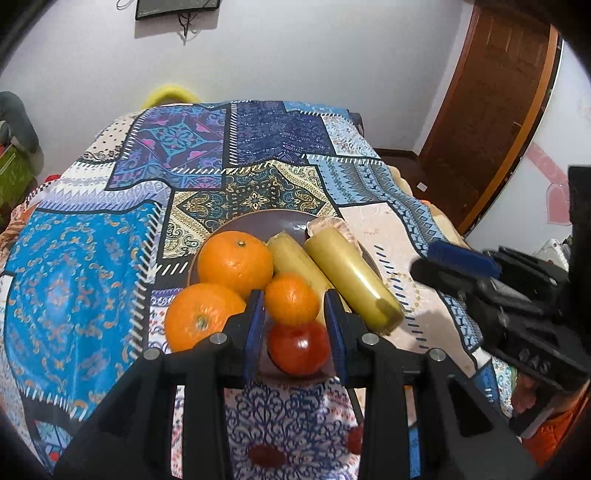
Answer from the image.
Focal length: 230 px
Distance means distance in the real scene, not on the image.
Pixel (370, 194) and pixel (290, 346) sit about 30 centimeters from each other.
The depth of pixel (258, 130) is 42 centimeters.
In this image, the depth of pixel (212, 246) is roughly 17 centimeters.
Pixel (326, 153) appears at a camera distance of 42 centimeters.
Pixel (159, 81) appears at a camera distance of 77 centimeters.
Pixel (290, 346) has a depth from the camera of 14 centimeters.
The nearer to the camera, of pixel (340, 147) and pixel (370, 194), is pixel (370, 194).
